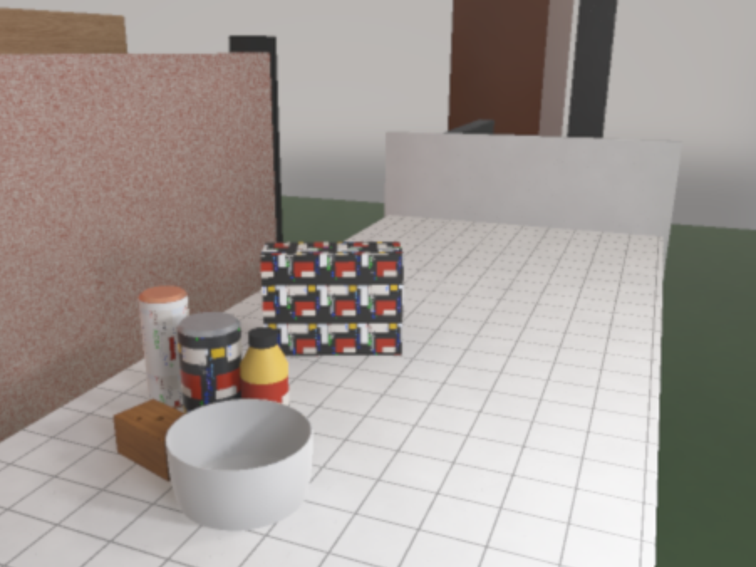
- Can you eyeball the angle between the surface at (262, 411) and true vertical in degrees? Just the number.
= 1
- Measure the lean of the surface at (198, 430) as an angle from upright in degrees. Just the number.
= 2
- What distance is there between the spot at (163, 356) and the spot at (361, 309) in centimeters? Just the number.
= 27.3
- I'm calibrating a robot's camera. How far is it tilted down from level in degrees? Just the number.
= 17
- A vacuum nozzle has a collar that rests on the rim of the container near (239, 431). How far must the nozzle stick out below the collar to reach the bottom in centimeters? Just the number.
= 5.8
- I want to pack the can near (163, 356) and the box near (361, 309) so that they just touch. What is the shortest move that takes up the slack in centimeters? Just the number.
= 13.4
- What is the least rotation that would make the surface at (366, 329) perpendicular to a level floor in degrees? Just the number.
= 0
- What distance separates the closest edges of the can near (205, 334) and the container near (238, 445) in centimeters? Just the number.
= 3.5
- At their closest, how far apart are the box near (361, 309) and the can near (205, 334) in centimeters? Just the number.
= 16.1
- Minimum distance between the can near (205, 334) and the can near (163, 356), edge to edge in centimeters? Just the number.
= 2.8
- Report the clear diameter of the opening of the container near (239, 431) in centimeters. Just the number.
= 12.8
